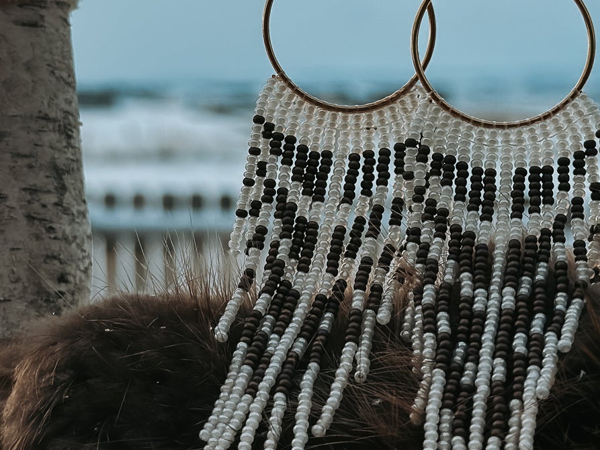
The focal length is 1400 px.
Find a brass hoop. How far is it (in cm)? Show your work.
Location: (425, 60)
Opposite edges: (410, 42), (594, 42)
Apparent size = 594 - 410 = 184 px
Physical size: about 3.1 cm
Distance from the camera = focal length * physical size / apparent size = 1400 * 3.1 / 184 = 23.6 cm
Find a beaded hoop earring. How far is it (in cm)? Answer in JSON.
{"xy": [499, 281], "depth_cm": 22.2}
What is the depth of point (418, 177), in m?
0.234
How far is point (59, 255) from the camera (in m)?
0.270
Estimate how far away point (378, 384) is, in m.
0.214
